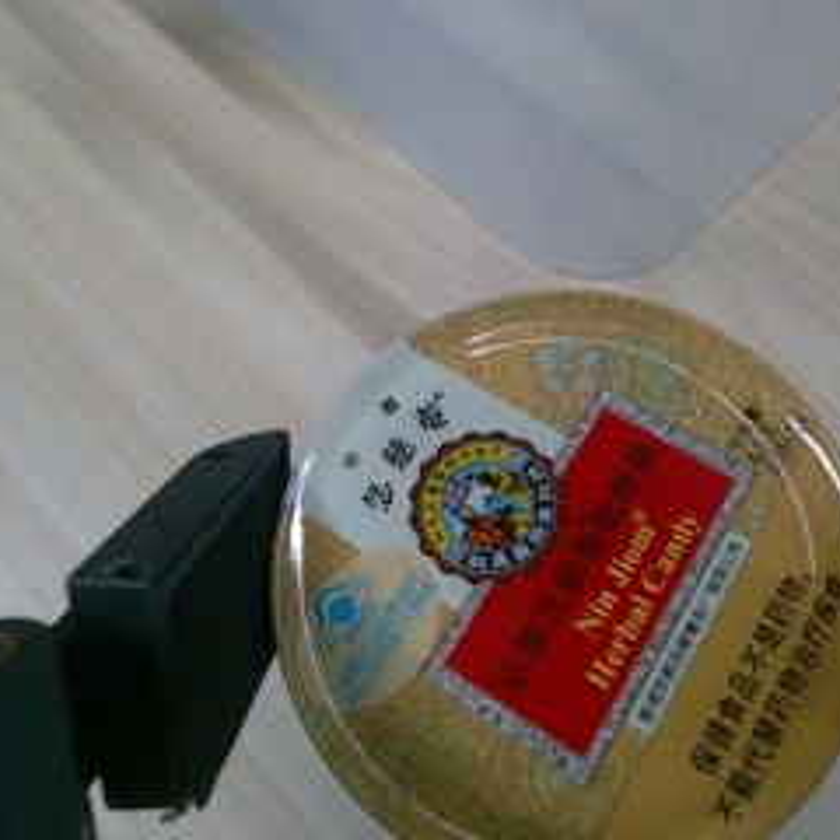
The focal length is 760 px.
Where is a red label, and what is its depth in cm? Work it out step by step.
Location: (551, 645)
Edges: (515, 711), (677, 449)
Span in pixels = sqrt((677 - 515)^2 + (711 - 449)^2) = 308 px
Physical span ≈ 3.2 cm
Distance = focal length * physical span / span in pixels = 760 * 3.2 / 308 = 7.9 cm
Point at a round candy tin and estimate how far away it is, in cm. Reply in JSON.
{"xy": [575, 582], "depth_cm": 8.0}
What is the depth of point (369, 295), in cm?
19.4
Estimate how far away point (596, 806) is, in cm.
7.5
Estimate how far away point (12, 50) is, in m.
0.228
